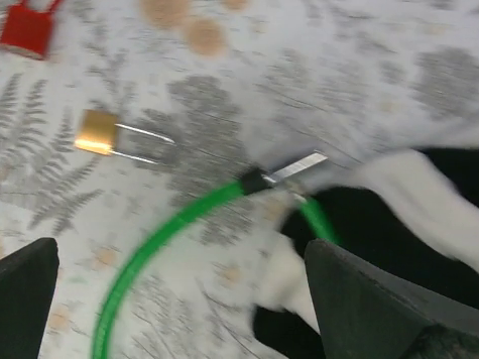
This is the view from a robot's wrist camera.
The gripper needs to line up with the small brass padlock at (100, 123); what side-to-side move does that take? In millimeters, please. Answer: 61 mm to the left to line up with the small brass padlock at (100, 123).
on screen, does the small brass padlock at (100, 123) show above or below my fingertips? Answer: In the picture, the small brass padlock at (100, 123) is above the fingertips.
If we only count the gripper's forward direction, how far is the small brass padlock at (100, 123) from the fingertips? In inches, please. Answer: 6.5 in or so.
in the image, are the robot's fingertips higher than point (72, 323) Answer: Yes.
